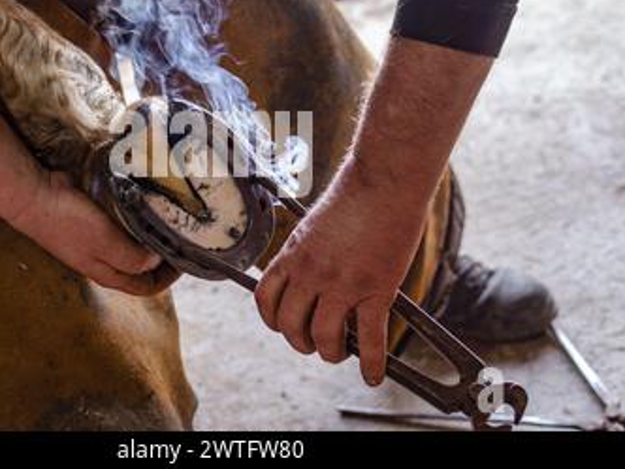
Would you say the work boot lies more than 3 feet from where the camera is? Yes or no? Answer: yes
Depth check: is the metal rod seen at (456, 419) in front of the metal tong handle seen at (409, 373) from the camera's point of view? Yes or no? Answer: no
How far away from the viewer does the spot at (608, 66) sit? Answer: ~9 feet
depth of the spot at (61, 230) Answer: ~5 feet
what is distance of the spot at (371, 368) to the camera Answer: ~5 feet
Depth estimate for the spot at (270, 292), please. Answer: ~5 feet
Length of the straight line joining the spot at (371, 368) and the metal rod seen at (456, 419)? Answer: ~2 feet
